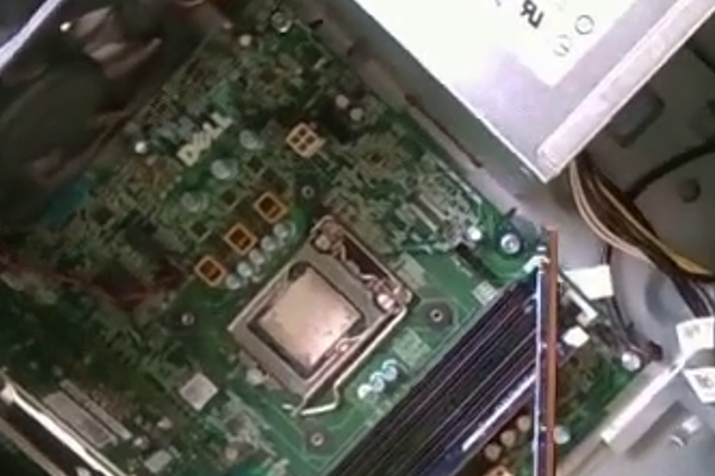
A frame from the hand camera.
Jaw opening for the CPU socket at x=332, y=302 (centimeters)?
6.8

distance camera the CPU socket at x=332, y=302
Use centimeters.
35.9

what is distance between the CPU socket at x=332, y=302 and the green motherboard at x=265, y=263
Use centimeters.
3.3

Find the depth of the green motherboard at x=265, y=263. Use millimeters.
361

